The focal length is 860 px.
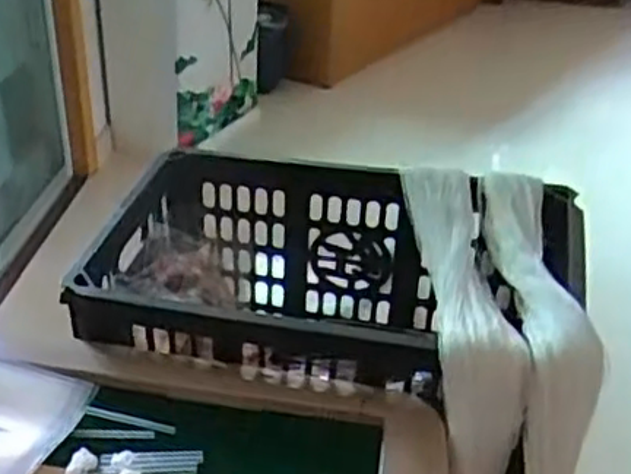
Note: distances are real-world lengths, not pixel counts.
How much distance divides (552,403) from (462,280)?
12.9 centimetres

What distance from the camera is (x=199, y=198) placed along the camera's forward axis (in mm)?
992

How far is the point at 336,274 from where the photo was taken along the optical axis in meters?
1.027

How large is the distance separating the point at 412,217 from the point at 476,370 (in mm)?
302

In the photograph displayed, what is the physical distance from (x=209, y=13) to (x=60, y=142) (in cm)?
62.8

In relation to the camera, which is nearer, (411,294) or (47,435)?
(47,435)

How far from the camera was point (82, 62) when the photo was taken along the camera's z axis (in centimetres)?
266.0

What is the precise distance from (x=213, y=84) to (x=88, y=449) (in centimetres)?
217.0

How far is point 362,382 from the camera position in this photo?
74.0cm

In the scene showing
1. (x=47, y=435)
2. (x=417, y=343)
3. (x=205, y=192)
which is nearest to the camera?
(x=47, y=435)

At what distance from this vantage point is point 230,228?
101.9cm

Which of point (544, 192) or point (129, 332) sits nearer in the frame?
point (129, 332)

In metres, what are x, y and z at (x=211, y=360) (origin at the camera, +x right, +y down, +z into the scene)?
(-0.094, 0.111, 0.763)

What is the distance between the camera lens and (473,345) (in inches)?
27.47

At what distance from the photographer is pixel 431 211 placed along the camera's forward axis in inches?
37.29

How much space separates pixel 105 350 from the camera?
764 millimetres

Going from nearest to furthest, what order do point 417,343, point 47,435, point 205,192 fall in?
point 47,435 → point 417,343 → point 205,192

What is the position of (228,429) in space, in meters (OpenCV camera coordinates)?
(-0.069, 0.153, 0.676)

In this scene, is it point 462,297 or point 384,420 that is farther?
point 462,297

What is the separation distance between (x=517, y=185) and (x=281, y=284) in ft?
0.983

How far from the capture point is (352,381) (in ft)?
2.423

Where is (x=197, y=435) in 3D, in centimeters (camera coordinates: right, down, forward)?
(-9.3, 15.7, 66.9)

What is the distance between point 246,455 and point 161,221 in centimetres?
39.0
